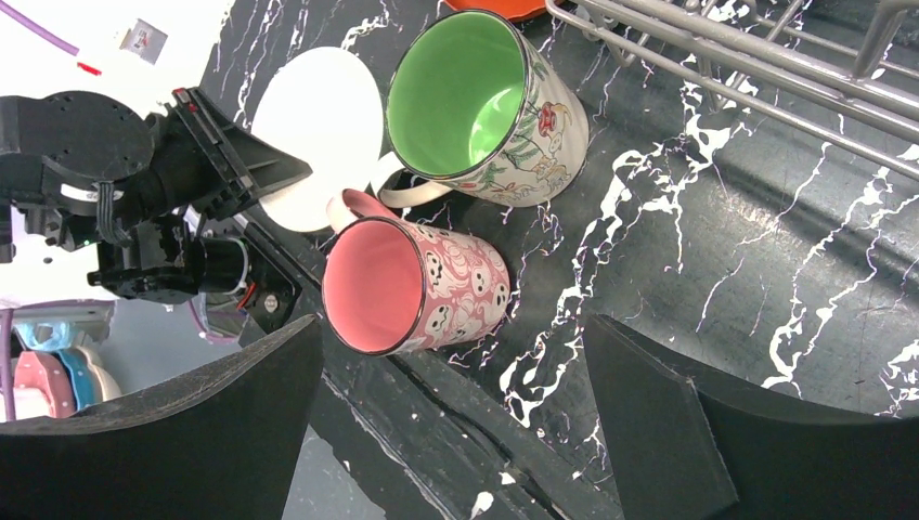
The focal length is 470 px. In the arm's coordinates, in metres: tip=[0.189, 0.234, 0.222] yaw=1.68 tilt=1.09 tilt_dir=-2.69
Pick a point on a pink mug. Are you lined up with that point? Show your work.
Pink mug: pixel (416, 281)
Going straight down, the gripper lands at: (618, 319)
Offset right in the image: about -0.091 m
Offset up in the image: about 0.025 m
Image right, in the arm's axes = (cos(yaw), sin(yaw)) = (cos(1.68), sin(1.68)) = (-0.109, 0.994)
Image up, in the arm's axes = (-sin(yaw), cos(yaw)) = (-0.994, -0.109)
Move = offset right * image right + offset up * image up = -0.091 * (-0.109, 0.994) + 0.025 * (-0.994, -0.109) = (-0.015, -0.093) m
Target = tip + move = (0.189, 0.234) + (-0.015, -0.093) = (0.174, 0.141) m
Distance to move = sqrt((-0.015)^2 + (-0.093)^2) = 0.094 m
Lined up (within 0.02 m)? 0.094 >= 0.02, so no
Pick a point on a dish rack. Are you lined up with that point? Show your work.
Dish rack: pixel (846, 91)
Going straight down, the gripper lands at: (618, 319)
Offset right in the image: about 0.112 m
Offset up in the image: about 0.072 m
Image right, in the arm's axes = (cos(yaw), sin(yaw)) = (cos(1.68), sin(1.68)) = (-0.109, 0.994)
Image up, in the arm's axes = (-sin(yaw), cos(yaw)) = (-0.994, -0.109)
Move = offset right * image right + offset up * image up = 0.112 * (-0.109, 0.994) + 0.072 * (-0.994, -0.109) = (-0.084, 0.103) m
Target = tip + move = (0.189, 0.234) + (-0.084, 0.103) = (0.105, 0.337) m
Distance to move = sqrt((-0.084)^2 + 0.103^2) = 0.133 m
Lined up (within 0.02 m)? 0.133 >= 0.02, so no
